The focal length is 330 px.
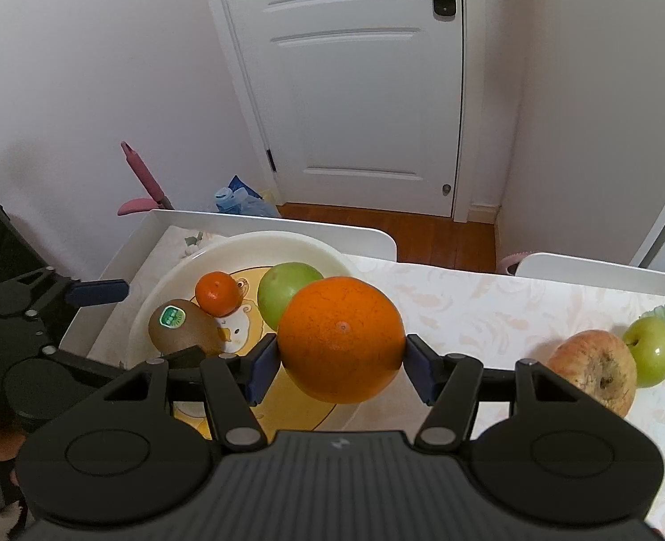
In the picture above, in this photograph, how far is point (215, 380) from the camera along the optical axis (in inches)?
3.22

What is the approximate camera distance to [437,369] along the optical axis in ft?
0.320

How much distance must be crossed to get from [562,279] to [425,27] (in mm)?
884

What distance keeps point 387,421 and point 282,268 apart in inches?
4.97

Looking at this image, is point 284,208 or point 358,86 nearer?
point 358,86

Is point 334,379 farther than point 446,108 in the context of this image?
No

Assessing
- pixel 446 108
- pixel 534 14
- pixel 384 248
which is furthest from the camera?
pixel 446 108

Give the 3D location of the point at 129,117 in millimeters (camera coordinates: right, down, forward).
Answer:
(-538, -397, 687)

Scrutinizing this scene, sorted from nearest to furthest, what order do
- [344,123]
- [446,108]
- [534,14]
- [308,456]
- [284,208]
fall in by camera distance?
[308,456]
[534,14]
[446,108]
[344,123]
[284,208]

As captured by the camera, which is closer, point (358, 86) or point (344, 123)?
point (358, 86)

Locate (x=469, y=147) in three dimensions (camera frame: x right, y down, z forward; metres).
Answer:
(0.472, -0.425, 1.025)

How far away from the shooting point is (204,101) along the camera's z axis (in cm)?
95.4

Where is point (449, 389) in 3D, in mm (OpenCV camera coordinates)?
(29, 30, 76)

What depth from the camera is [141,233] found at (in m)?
0.318

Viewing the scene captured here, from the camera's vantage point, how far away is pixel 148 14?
0.605 m

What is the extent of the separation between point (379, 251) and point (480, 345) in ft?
0.367

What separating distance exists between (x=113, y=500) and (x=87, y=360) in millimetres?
132

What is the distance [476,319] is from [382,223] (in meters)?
1.153

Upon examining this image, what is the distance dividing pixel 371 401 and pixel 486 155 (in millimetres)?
1089

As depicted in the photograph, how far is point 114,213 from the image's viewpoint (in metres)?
0.717

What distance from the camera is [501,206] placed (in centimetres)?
115.3

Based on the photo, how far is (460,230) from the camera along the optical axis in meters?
1.275

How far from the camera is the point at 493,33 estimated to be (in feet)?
2.253
